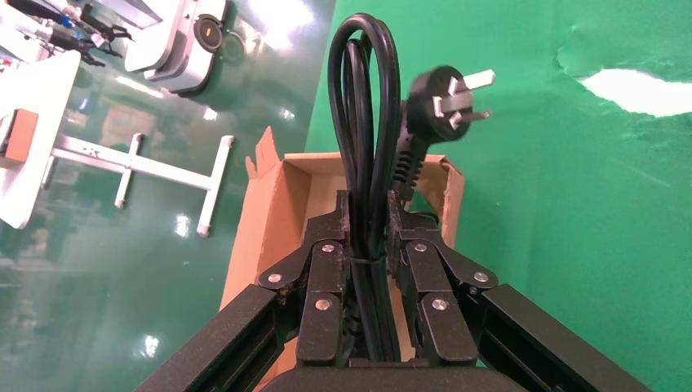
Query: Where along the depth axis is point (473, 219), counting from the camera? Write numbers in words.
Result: Thirty centimetres.
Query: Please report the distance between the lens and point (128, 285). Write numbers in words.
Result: One hundred seventy-seven centimetres.
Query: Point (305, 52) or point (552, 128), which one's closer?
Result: Point (552, 128).
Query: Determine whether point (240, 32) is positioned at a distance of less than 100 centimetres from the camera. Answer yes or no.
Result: No.
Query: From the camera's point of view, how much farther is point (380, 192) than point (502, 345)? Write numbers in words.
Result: Five centimetres.
